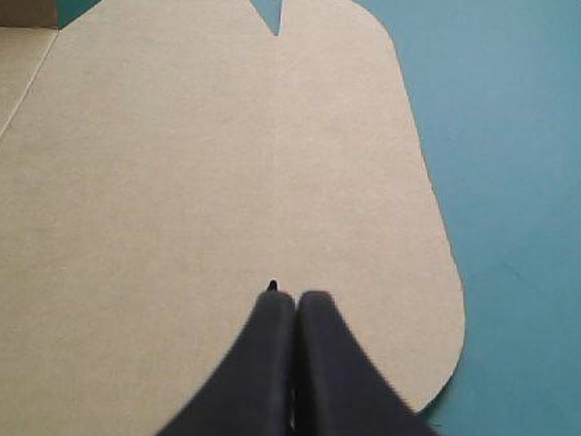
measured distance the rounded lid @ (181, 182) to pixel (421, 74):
22 cm
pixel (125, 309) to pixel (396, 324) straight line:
14 cm
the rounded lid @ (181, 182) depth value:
40 cm
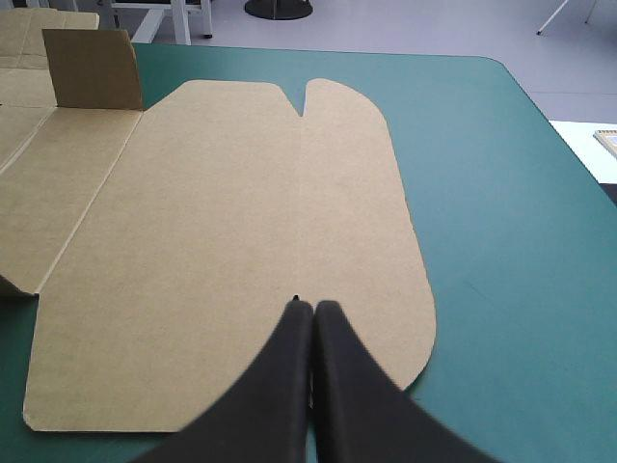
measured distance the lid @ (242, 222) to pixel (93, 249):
12 cm
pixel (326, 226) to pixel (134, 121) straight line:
26 cm
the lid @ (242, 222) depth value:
40 cm
